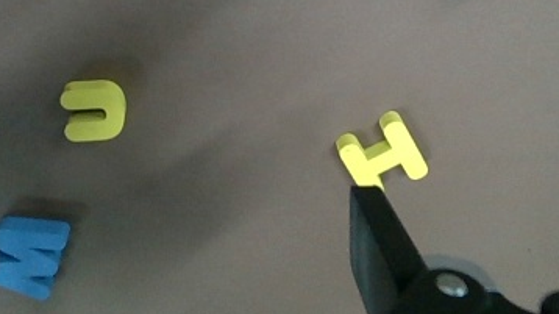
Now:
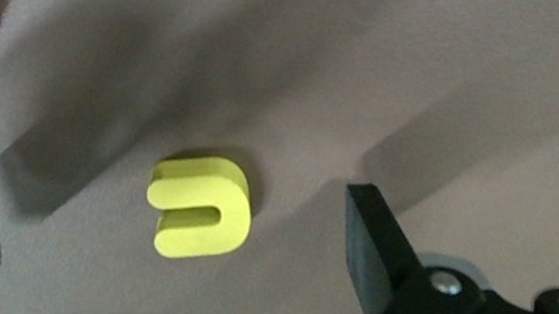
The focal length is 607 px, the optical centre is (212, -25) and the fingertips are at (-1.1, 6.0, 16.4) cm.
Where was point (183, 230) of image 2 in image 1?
[82, 124]
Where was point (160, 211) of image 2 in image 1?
[68, 111]
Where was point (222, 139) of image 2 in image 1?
[109, 68]
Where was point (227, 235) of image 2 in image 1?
[109, 127]
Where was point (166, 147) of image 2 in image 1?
[75, 71]
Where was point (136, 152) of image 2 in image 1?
[56, 72]
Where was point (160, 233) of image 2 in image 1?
[68, 125]
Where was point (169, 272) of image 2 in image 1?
[73, 151]
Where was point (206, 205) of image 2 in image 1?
[97, 108]
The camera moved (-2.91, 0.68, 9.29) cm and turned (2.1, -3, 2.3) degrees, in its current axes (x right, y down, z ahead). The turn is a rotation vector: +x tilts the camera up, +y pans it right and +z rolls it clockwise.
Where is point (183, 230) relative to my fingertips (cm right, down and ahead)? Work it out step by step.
Match in image 1: (82, 124)
Lens distortion: small
With the camera's turn undone = (82, 124) rotated by (-2.1, 3, -2.3) degrees = (120, 151)
Parallax in y = 151 - 230 = -79 px
Pixels from centre = 151 - (-25) = 176 px
Depth = (focal length * move down - pixels from centre * move ahead) / parallax = (607 * 0.68 - 176 * 9.29) / (-79) = (412.76 - 1635.04) / (-79) = -1222.28 / (-79) = 15.5 cm
Right of the camera = (x - centre x) * depth / focal length = (183 - 212) * 15.5 / 607 = -0.7 cm
Down from the camera = (y - centre y) * depth / focal length = (230 - (-25)) * 15.5 / 607 = 6.5 cm
Offset = (right, down, depth) - fingertips = (-0.7, 6.5, 15.5) - (-1.1, 6.0, 16.4) = (0.4, 0.5, -0.9) cm
If I closed now, would that point be between the fingertips? yes
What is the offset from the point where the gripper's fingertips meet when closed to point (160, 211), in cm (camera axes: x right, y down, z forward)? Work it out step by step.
Match in image 1: (68, 111)
Lens distortion: small
With the camera's turn undone = (68, 111) rotated by (-2.1, 3, -2.3) degrees = (106, 138)
Parallax in y = 138 - 211 = -73 px
Pixels from centre = 138 - (-25) = 163 px
Depth = (focal length * move down - pixels from centre * move ahead) / parallax = (607 * 0.68 - 163 * 9.29) / (-73) = (412.76 - 1514.27) / (-73) = -1101.51 / (-73) = 15.1 cm
Right of the camera = (x - centre x) * depth / focal length = (160 - 212) * 15.1 / 607 = -1.3 cm
Down from the camera = (y - centre y) * depth / focal length = (211 - (-25)) * 15.1 / 607 = 5.9 cm
Offset = (right, down, depth) - fingertips = (-1.3, 5.9, 15.1) - (-1.1, 6.0, 16.4) = (-0.2, -0.1, -1.3) cm
If I closed now, would that point be between the fingertips? yes
